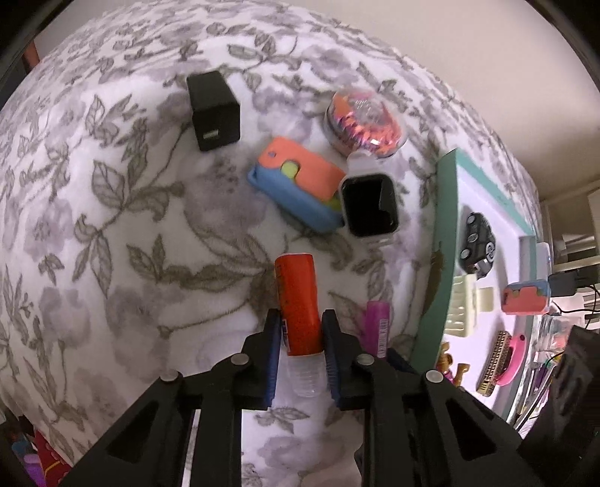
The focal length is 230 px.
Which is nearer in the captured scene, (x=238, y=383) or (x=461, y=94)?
(x=238, y=383)

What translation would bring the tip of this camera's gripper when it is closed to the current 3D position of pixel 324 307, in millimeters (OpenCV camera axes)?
(17, -2, 19)

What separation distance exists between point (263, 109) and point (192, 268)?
0.139 m

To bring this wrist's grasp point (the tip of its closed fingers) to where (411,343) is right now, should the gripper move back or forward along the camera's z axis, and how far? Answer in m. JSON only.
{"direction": "forward", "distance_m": 0.032}

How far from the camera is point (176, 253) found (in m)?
0.131

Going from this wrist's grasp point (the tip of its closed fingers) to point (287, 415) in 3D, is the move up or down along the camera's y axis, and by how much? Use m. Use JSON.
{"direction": "down", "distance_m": 0.074}

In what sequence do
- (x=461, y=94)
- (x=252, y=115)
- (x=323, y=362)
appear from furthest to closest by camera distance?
(x=461, y=94) > (x=252, y=115) > (x=323, y=362)

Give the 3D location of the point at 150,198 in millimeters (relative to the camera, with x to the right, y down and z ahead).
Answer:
(-102, -41, 131)

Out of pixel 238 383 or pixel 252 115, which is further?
pixel 252 115

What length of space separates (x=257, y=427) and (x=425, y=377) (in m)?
0.120

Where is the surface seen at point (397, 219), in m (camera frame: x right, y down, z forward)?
(0.059, -0.023, 0.127)

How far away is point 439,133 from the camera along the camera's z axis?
0.215 m

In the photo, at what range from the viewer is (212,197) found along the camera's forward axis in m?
0.142

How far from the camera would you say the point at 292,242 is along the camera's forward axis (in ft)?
0.495

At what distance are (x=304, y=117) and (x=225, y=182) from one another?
9.0 cm

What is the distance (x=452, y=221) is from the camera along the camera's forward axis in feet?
0.525

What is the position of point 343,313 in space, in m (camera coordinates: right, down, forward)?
(0.030, 0.038, 0.152)

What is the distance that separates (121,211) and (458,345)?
12.10 inches

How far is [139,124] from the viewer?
0.134m

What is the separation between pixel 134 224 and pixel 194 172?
0.056m

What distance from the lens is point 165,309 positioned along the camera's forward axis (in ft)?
0.408

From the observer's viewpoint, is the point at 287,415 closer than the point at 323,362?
No

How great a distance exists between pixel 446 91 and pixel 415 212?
0.959 feet

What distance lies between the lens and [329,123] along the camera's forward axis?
0.160 metres

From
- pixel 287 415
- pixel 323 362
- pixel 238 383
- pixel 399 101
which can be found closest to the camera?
pixel 238 383

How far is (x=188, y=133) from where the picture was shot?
0.144 m

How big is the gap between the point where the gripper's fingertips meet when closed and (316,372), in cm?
3.4
